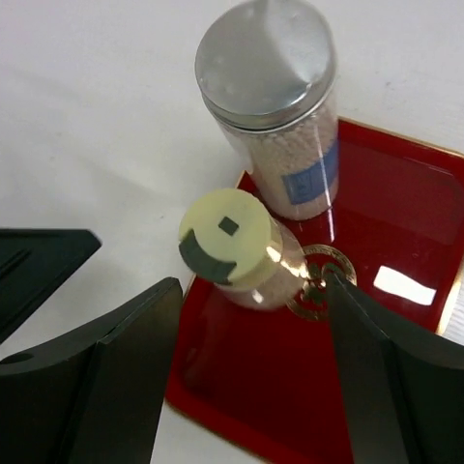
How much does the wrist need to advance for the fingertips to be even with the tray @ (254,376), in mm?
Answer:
16 millimetres
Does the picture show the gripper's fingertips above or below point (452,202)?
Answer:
below
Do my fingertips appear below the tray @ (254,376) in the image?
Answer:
no
